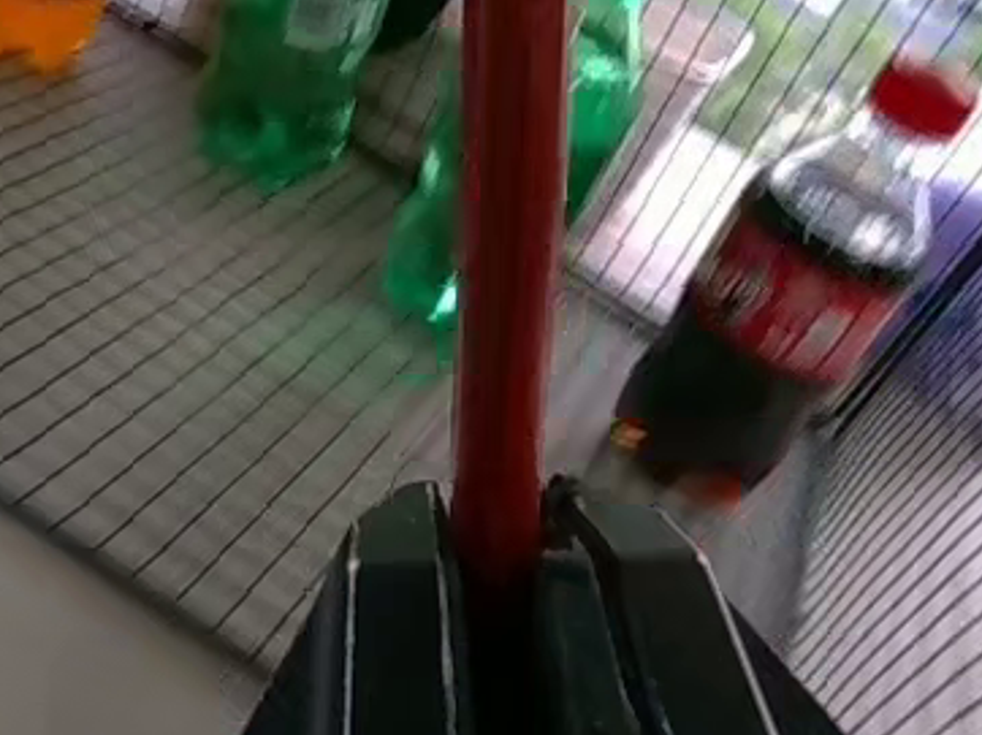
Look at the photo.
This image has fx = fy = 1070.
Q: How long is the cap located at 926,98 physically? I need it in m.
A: 0.026 metres
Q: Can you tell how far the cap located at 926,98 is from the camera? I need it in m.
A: 0.294 metres
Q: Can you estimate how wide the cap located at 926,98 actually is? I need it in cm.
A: 1.8 centimetres
